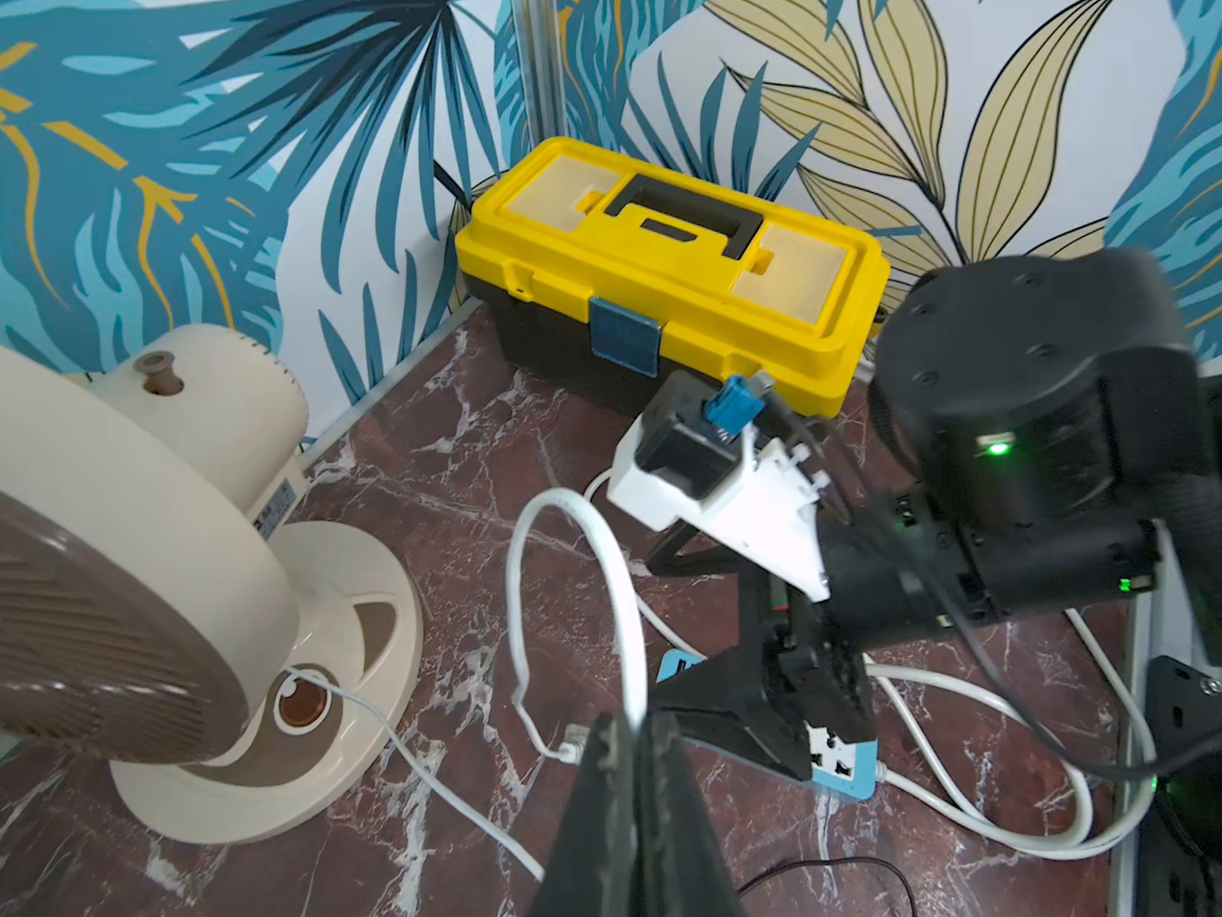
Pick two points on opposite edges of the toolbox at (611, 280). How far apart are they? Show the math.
Physical size ~ 35.5 cm
Endpoints: (459, 232), (858, 358)
Apparent size = sqrt((858 - 459)**2 + (358 - 232)**2) = 418 px
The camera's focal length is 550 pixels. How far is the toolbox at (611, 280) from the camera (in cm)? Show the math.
Depth = focal length * physical size / apparent size = 550 * 35.5 / 418 = 46.7 cm
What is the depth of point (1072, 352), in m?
0.138
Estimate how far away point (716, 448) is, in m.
0.186
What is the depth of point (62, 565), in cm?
18.2
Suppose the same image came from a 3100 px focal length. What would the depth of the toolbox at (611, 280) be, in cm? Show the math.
Depth = focal length * physical size / apparent size = 3100 * 35.5 / 418 = 263.3 cm
